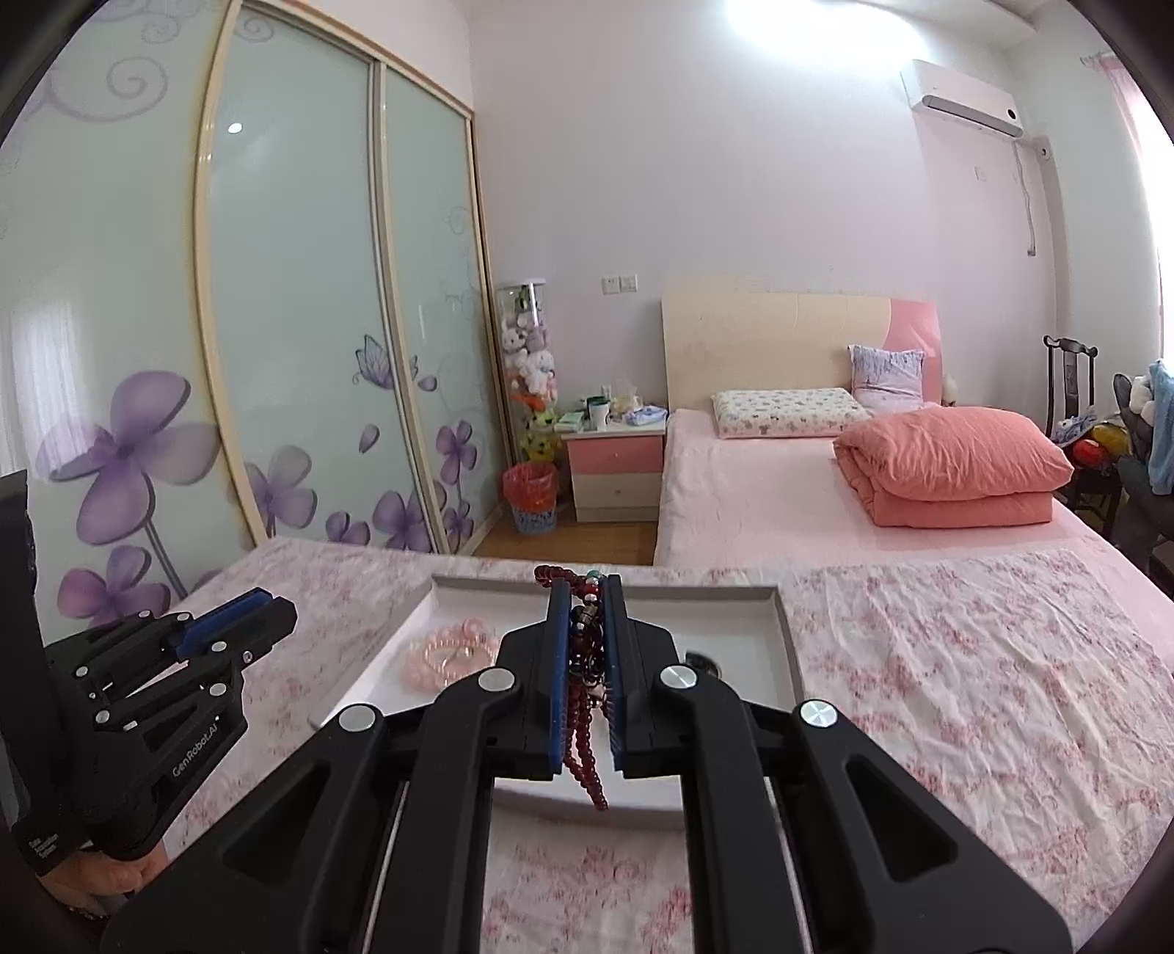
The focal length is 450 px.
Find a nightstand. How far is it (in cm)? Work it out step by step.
Location: (617, 465)
Endpoints: (612, 423), (615, 521)
Size in pixels = √((615 - 612)² + (521 - 423)²) = 98 px
True size ≈ 47.3 cm
Depth = focal length · true size / size in pixels = 450 · 47.3 / 98 = 217.2 cm
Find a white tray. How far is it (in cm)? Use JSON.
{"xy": [731, 624], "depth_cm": 35.5}
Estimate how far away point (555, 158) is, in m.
1.920
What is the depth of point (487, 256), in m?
2.177
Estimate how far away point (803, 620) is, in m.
0.352
